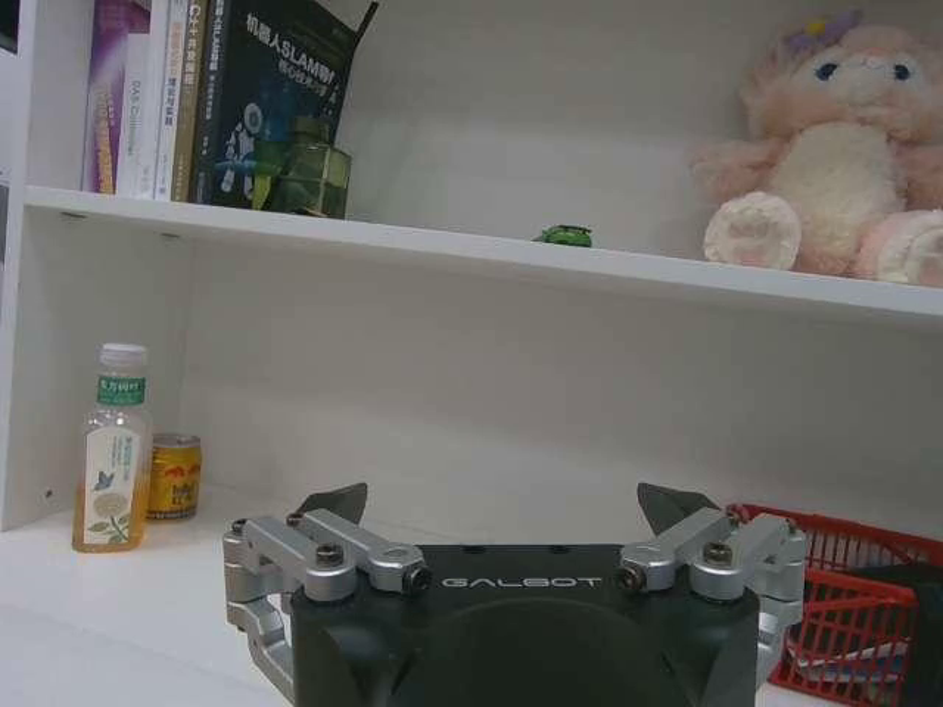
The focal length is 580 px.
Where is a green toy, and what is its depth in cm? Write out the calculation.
Position in the image: (563, 234)
Endpoints: (541, 233), (591, 237)
Apparent size = sqrt((591 - 541)^2 + (237 - 233)^2) = 50 px
Real size ≈ 4.3 cm
Distance from the camera = focal length * real size / apparent size = 580 * 4.3 / 50 = 49.9 cm
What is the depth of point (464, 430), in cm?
71.1
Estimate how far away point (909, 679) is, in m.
0.443
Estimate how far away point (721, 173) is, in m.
0.536
